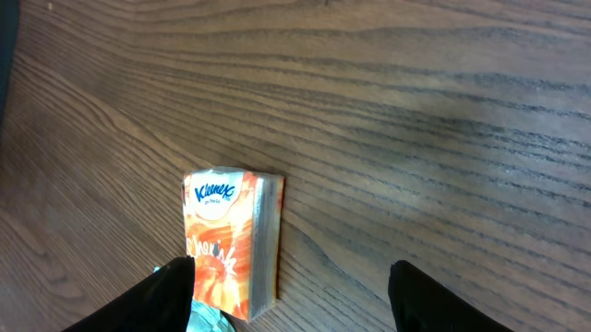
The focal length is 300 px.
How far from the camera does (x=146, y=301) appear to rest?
0.217 ft

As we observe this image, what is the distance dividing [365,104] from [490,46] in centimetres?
5.8

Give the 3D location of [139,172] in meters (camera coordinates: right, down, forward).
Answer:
(-0.116, 0.006, 0.227)

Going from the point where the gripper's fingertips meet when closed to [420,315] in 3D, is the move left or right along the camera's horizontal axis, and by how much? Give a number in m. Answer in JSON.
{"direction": "right", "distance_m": 0.032}

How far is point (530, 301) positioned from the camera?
0.393 ft

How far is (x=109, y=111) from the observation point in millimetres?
245

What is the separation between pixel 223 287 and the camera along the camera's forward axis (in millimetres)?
152

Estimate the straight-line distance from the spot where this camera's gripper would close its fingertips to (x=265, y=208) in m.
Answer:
0.063

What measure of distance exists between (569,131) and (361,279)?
0.108 metres

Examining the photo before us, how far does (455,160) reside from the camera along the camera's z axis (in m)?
0.132

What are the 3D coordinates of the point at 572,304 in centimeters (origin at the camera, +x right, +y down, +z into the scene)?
(10.7, 5.4, 11.4)

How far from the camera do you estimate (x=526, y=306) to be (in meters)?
0.120

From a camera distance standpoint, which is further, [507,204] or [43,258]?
[43,258]

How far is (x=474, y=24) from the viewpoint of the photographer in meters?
0.130

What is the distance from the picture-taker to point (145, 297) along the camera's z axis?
2.63 inches

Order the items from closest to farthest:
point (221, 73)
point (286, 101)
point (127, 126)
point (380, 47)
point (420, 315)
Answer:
point (420, 315)
point (380, 47)
point (286, 101)
point (221, 73)
point (127, 126)

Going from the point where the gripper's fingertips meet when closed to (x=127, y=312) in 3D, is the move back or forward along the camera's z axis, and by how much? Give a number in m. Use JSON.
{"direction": "back", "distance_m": 0.035}

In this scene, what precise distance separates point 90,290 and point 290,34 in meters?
0.266

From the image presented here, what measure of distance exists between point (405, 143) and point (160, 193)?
0.170m

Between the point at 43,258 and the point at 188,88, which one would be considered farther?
the point at 43,258

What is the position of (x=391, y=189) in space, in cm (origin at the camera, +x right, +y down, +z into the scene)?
(4.8, 1.2, 14.5)

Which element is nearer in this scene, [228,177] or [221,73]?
[228,177]

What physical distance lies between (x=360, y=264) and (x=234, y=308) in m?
0.067

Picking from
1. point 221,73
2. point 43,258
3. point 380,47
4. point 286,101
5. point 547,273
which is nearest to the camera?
point 547,273

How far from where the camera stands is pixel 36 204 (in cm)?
29.8

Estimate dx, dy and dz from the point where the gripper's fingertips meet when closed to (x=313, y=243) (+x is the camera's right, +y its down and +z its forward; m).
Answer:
(0.011, 0.008, 0.068)
